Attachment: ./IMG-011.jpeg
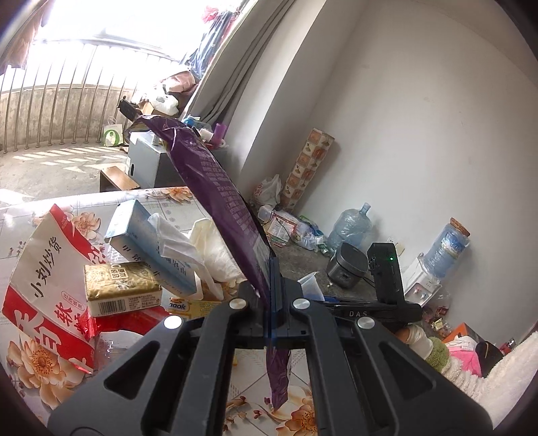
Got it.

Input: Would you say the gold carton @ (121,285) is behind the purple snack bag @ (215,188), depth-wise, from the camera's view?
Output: yep
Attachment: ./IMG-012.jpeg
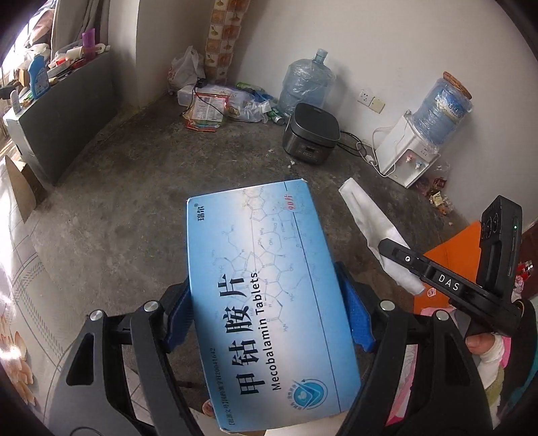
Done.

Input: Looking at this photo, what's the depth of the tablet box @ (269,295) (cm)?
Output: 9.0 cm
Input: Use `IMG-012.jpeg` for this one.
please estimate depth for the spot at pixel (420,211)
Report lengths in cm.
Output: 112.2 cm
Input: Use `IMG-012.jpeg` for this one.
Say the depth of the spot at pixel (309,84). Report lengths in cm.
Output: 92.8 cm
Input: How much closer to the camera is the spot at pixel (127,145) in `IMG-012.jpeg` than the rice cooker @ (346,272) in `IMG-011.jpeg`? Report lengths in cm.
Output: 43.4 cm
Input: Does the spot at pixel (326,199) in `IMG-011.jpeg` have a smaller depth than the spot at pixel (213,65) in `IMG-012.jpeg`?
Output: nope
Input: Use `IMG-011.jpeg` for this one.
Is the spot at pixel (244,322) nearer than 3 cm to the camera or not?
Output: nope
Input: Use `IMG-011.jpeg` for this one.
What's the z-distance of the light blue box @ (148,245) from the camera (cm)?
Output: 19.9 cm
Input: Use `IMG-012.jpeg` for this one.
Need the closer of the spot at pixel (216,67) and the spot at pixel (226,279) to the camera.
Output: the spot at pixel (226,279)
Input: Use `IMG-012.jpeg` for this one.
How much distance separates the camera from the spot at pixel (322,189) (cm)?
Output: 92.9 cm
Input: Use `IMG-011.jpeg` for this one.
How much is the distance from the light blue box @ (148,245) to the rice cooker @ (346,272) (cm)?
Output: 121.7 cm
